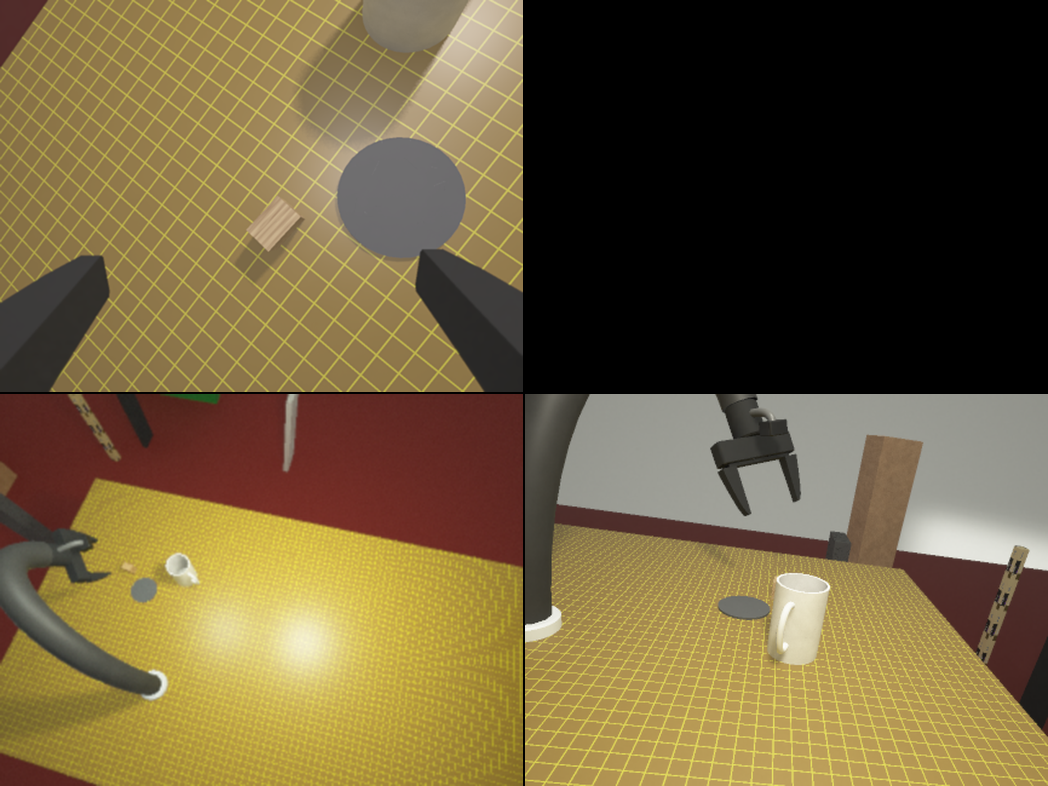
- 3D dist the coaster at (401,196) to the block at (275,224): 10 centimeters.
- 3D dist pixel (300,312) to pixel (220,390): 9 centimeters.
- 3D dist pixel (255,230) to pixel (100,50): 25 centimeters.
